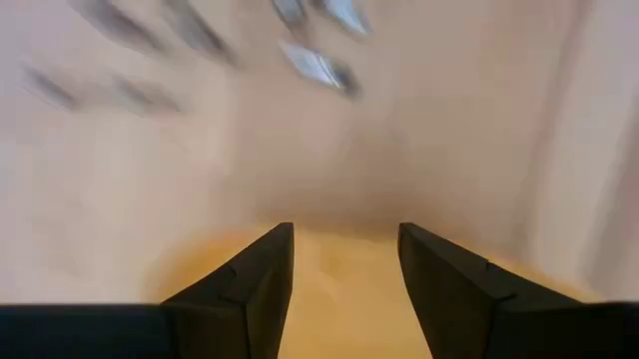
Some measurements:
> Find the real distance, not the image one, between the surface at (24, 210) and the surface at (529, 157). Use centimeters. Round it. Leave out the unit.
36
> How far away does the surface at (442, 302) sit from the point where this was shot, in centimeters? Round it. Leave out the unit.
8
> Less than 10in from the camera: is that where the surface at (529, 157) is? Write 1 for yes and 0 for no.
1
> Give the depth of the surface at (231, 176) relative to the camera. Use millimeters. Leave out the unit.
220
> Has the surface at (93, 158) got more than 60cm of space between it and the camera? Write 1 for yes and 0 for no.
0
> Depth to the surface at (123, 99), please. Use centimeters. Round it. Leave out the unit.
22
